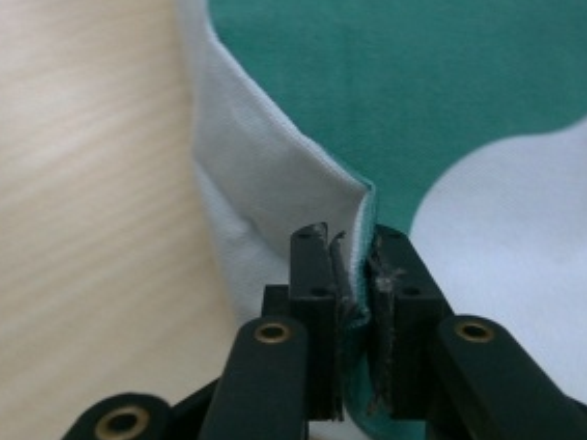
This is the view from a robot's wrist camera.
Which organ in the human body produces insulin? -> The pancreas
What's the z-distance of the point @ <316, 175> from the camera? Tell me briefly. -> About 12.9cm.
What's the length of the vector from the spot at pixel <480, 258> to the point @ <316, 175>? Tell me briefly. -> The distance is about 8.0cm.
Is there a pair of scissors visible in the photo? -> No, there is no pair of scissors visible in the photo.
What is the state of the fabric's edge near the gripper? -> Raised and folded
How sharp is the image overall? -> The image is somewhat soft and slightly blurry overall.
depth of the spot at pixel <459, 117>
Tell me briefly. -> The camera is 20.8cm from the spot at pixel <459, 117>.
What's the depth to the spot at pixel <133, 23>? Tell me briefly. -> 27.0cm.
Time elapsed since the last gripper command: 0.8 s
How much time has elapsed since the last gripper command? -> The elapsed time since the last gripper command is 0.8 seconds.
